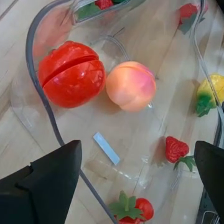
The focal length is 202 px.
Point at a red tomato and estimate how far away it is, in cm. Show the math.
Location: (72, 73)
Edge pixels: (45, 92), (97, 57)
Apparent span = √((97 - 45)² + (92 - 57)²) = 63 px
Actual span ≈ 5.0 cm
Depth = focal length · actual span / apparent span = 202 · 5.0 / 63 = 16.0 cm
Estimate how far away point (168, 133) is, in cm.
29.5
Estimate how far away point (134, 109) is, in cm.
21.3
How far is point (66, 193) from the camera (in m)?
0.085
